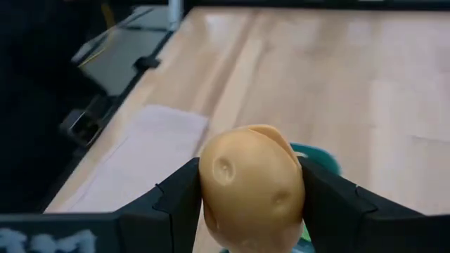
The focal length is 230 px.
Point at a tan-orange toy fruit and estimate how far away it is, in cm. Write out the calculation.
Pixel: (250, 168)
Opposite edges: (202, 196), (303, 185)
Span in the image = √((303 - 202)² + (196 - 185)²) = 102 px
Physical span ≈ 3.8 cm
Distance = focal length × physical span / span in the image = 230 × 3.8 / 102 = 8.6 cm
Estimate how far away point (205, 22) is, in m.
0.55
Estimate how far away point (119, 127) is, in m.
0.39
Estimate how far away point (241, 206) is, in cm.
7.7
